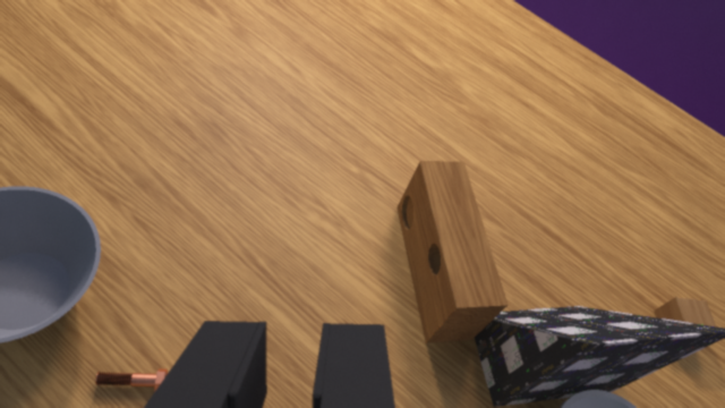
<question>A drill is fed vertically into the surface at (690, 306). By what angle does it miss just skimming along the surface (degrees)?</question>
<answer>90°</answer>
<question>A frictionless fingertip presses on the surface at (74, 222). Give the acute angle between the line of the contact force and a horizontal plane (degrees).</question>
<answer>27°</answer>
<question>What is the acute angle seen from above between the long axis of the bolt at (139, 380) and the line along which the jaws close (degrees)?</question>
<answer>2°</answer>
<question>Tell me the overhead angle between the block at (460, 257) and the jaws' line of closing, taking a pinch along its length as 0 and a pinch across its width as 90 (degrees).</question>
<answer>81°</answer>
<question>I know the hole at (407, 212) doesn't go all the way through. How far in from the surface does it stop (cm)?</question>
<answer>0.5 centimetres</answer>
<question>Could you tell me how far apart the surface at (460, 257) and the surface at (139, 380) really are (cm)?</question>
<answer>26.8 centimetres</answer>
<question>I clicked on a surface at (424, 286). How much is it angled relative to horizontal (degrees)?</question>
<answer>90°</answer>
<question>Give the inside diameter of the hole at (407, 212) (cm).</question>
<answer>3.4 centimetres</answer>
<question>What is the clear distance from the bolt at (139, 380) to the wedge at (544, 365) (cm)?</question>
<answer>26.7 centimetres</answer>
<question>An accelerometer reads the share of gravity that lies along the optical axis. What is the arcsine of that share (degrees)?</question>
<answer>53°</answer>
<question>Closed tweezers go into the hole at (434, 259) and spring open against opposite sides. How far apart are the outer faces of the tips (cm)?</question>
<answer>2.8 centimetres</answer>
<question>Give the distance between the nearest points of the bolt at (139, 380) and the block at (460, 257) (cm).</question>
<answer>21.8 centimetres</answer>
